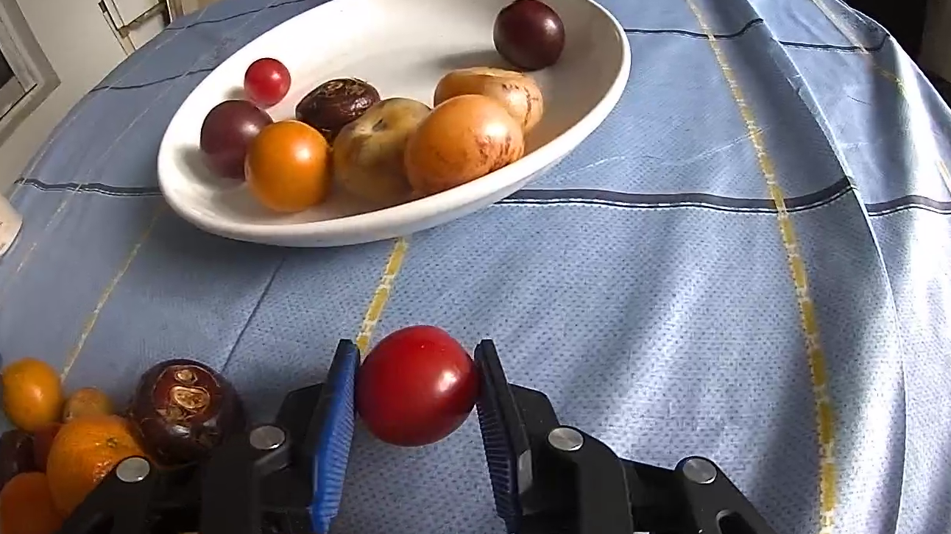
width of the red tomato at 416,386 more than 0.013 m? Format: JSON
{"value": true}
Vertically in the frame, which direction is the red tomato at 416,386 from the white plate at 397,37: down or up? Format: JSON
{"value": "down"}
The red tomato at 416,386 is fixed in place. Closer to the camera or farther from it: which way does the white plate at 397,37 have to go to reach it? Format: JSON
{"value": "closer"}
